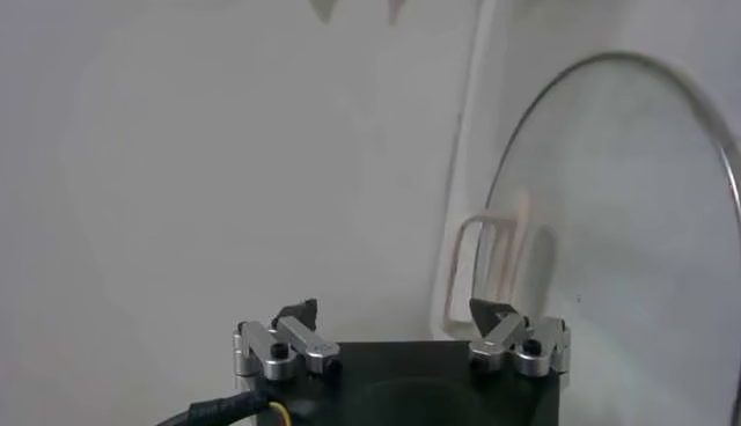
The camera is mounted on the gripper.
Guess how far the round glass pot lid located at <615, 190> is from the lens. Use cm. ~20.5 cm
